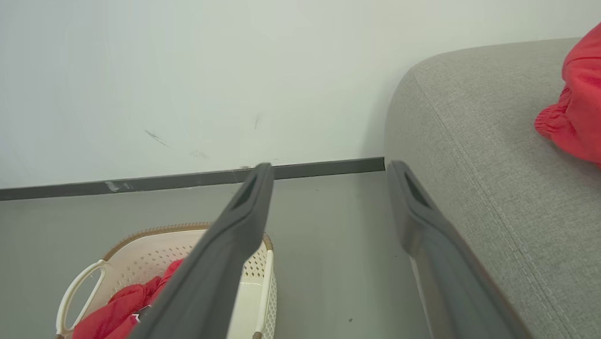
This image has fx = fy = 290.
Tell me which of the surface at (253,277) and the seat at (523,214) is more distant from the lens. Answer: That would be the surface at (253,277).
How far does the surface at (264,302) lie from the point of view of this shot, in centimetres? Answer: Roughly 37 cm from the viewpoint.
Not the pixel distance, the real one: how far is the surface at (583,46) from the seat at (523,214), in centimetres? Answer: roughly 14 cm
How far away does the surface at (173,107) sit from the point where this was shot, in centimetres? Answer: Its depth is about 64 cm.
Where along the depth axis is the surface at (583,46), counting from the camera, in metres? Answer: The surface at (583,46) sits about 0.20 m away.
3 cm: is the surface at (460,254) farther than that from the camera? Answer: Yes.
